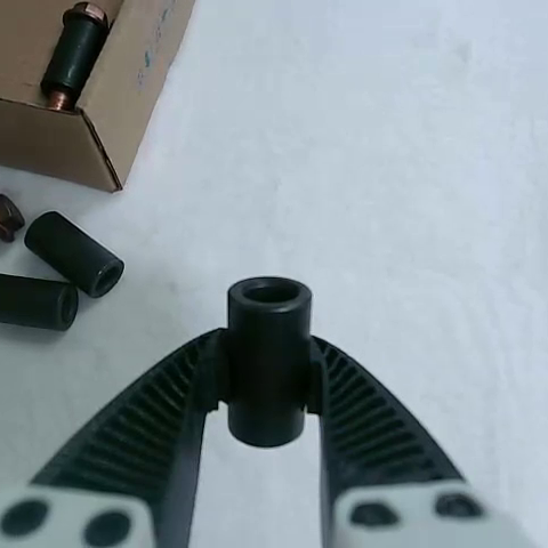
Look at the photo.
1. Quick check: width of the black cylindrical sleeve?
roughly 1.9 centimeters
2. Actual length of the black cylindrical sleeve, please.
roughly 4.2 centimeters
